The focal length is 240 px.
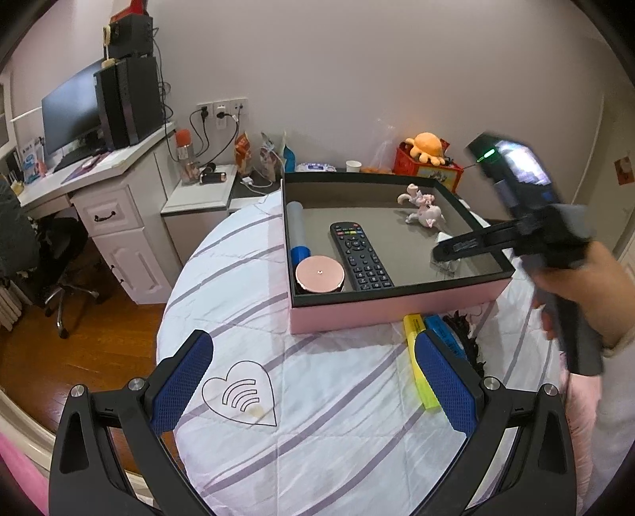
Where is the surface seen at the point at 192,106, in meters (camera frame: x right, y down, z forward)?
(-0.561, -0.728, 0.888)

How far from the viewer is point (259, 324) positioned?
0.770ft

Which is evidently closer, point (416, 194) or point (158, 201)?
point (416, 194)

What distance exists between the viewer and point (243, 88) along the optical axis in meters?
0.874

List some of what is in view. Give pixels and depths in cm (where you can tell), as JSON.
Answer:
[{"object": "yellow highlighter", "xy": [414, 351]}, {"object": "orange plush", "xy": [427, 147], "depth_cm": 97.7}, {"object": "pink box", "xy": [396, 308], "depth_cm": 22.5}, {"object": "nightstand", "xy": [198, 199], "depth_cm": 90.5}, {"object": "cup", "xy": [352, 165], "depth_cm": 107.6}]

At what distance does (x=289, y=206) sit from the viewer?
34.0 cm

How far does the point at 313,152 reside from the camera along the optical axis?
3.744 feet

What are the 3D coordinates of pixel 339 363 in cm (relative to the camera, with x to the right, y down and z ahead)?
(2.6, 9.4, 21.0)

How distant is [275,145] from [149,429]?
3.822ft

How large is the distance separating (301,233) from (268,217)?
0.280 feet

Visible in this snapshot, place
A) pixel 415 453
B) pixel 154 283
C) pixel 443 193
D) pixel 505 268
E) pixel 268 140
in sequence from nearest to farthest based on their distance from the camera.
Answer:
pixel 415 453 < pixel 505 268 < pixel 443 193 < pixel 154 283 < pixel 268 140

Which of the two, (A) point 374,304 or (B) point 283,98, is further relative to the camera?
(B) point 283,98

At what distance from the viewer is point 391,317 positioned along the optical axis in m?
0.236

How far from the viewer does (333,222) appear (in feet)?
1.110

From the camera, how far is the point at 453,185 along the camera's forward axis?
3.585 ft

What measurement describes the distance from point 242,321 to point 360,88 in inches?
45.42

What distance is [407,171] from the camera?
42.62 inches

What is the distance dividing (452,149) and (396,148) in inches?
15.74
